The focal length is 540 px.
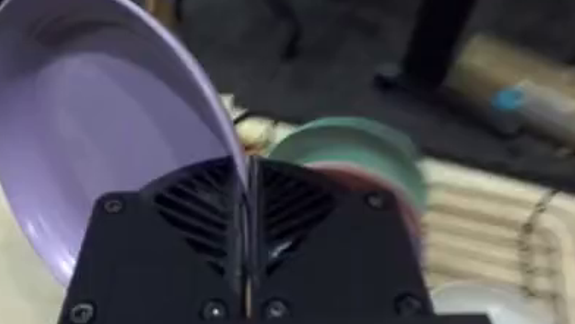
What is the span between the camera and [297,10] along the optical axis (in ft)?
7.704

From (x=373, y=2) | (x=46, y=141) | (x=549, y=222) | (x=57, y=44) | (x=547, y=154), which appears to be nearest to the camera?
(x=57, y=44)

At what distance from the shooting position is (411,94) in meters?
2.004

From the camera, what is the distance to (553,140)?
2.003 metres

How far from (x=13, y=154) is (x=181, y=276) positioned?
15.6 centimetres

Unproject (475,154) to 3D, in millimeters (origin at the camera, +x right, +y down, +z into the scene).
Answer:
(655, -30, 1951)

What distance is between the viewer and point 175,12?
2.268 meters

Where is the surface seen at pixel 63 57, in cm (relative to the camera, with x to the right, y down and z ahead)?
(-9.7, -4.5, 22.3)

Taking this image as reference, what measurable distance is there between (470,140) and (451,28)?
449 mm

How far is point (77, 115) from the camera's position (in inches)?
9.07

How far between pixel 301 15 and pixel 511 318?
1931 millimetres

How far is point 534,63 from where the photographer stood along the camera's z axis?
2.068 metres

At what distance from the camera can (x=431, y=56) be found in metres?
1.858

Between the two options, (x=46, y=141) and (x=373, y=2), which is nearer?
(x=46, y=141)

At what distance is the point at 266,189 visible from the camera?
16.5cm

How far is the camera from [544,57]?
2.293m

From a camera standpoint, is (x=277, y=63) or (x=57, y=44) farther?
(x=277, y=63)

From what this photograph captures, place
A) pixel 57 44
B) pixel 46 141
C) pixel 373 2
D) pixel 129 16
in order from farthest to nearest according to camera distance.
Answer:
pixel 373 2 → pixel 46 141 → pixel 57 44 → pixel 129 16

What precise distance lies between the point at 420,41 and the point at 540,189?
1210 millimetres

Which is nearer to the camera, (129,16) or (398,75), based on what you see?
(129,16)

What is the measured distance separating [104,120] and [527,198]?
605 mm

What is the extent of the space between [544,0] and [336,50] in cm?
106.3

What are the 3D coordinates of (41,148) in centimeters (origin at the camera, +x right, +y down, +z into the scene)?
(-11.6, -0.6, 24.4)
